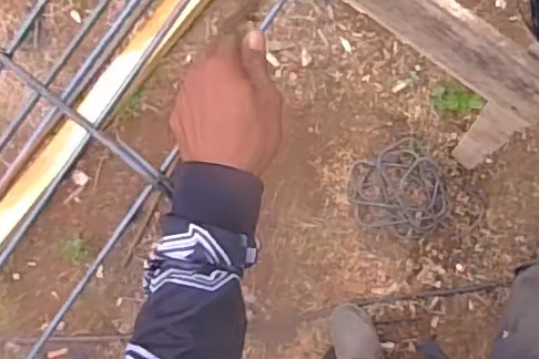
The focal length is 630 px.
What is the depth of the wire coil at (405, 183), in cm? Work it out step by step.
Edges: (409, 136), (409, 241)
Actual size ~ 22.9 cm
Size in the image = 241 - 136 = 105 px
Distance from the camera = focal length * actual size / size in the image = 630 * 22.9 / 105 = 137.4 cm
